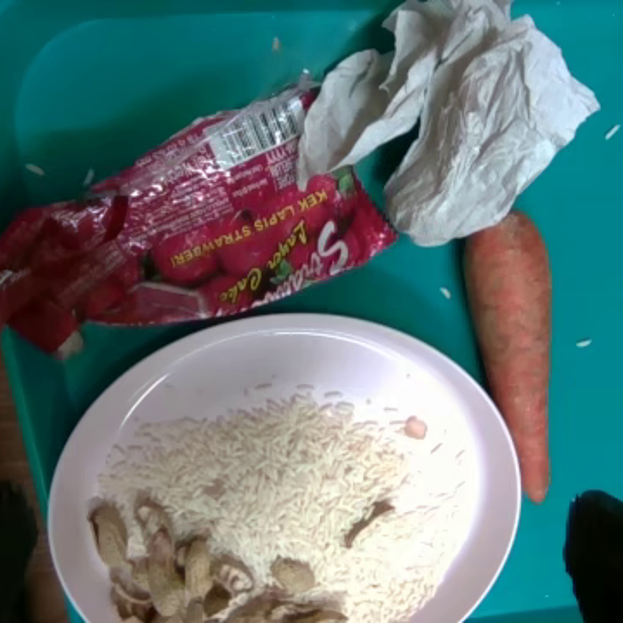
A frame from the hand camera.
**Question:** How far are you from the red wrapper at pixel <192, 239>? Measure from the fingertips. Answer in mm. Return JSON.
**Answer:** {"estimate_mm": 110}

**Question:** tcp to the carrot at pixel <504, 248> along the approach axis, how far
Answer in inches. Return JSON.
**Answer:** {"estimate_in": 4.3}

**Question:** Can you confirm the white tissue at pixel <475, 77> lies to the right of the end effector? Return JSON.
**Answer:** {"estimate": true}

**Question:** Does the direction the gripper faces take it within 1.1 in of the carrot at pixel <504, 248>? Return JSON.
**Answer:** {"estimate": false}

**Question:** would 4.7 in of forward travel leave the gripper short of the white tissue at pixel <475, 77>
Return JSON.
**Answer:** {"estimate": false}

